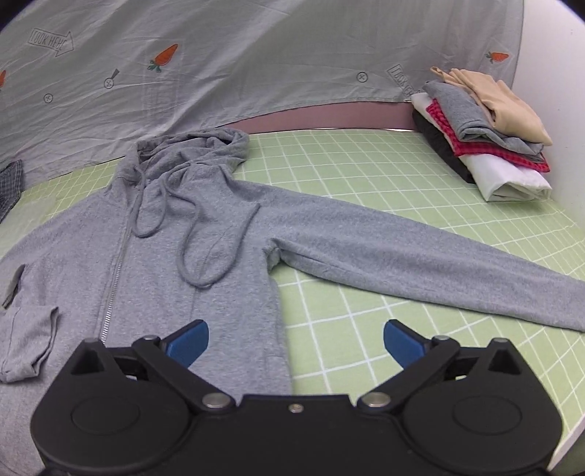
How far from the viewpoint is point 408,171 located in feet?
1.392

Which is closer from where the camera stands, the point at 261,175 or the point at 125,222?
the point at 125,222

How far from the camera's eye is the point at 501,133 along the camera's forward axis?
0.356 m

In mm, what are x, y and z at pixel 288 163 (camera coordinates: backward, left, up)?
(-431, 16, 149)

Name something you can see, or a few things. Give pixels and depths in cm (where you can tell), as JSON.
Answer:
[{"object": "zip", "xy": [117, 267], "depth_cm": 25.4}, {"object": "hood", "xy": [194, 147]}, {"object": "carrot-print sheet", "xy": [256, 55], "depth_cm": 41.7}]

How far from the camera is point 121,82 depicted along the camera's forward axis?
0.400 metres

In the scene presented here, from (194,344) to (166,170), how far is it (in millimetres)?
361

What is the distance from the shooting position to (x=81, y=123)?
1.425ft

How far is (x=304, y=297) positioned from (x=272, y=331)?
0.167 feet

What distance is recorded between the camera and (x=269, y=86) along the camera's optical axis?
471 mm

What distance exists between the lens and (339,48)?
43.5 cm

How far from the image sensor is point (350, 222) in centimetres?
30.6

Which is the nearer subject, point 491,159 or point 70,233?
point 70,233

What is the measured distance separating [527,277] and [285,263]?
0.978ft

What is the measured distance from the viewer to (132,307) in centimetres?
22.6

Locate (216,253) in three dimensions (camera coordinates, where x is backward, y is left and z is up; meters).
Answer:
(-0.273, 0.084, 0.000)

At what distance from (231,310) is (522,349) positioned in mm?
289

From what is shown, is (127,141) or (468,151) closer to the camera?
(468,151)
